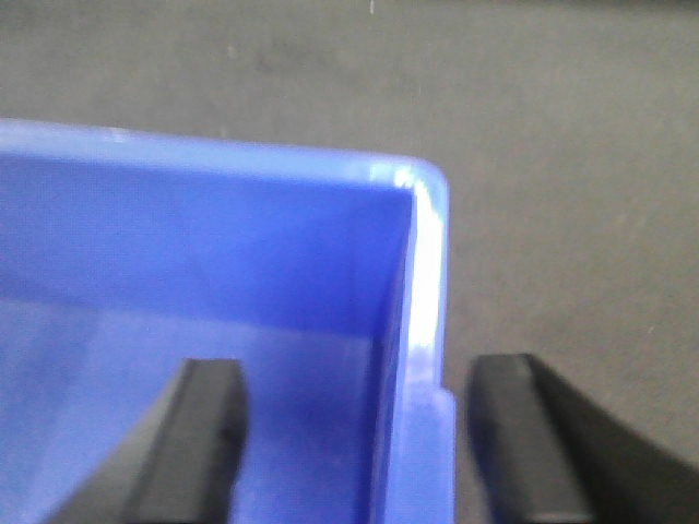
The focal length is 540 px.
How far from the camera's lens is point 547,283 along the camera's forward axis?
446mm

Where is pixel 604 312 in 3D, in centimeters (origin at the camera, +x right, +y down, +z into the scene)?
(20.2, 5.4, 43.0)

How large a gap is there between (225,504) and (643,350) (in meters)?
0.404

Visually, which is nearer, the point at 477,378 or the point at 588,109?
the point at 477,378

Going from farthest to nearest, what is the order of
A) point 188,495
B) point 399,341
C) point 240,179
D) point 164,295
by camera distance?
point 164,295 → point 240,179 → point 399,341 → point 188,495

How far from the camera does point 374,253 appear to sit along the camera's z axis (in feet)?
1.059

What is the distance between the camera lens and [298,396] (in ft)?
1.261

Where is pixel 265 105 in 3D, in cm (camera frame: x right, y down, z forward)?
(-8.9, -14.8, 57.6)

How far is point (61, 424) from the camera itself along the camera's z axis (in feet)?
1.236

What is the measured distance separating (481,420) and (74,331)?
39.2 centimetres

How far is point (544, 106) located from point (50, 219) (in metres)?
0.473

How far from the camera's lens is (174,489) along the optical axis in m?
0.080

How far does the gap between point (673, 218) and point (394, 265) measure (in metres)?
0.305

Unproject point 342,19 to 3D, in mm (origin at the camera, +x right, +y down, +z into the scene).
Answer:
(-8, -276, 662)

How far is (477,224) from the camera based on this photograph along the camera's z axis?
482mm

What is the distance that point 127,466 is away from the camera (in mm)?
82

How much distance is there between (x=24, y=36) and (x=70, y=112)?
0.187 meters

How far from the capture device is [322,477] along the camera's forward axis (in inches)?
13.99

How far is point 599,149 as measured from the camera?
1.754ft

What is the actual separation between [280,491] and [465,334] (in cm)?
17.6

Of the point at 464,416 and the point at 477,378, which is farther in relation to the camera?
the point at 464,416

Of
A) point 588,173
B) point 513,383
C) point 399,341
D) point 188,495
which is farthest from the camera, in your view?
point 588,173

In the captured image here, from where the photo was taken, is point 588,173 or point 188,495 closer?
point 188,495
